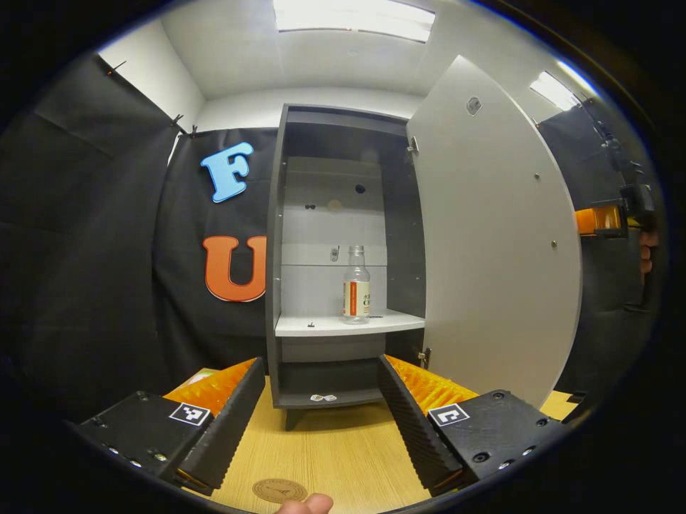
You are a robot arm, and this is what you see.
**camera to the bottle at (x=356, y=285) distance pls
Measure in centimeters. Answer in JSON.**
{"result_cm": 48.5}

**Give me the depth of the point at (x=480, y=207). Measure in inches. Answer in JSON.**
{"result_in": 12.6}

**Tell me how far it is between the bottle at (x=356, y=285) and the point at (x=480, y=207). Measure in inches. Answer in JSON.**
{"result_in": 12.0}

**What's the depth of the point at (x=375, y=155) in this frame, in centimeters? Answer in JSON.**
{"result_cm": 68.7}

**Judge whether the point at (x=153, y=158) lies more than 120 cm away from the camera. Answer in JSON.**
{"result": false}

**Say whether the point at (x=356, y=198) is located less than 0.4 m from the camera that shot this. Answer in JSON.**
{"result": false}

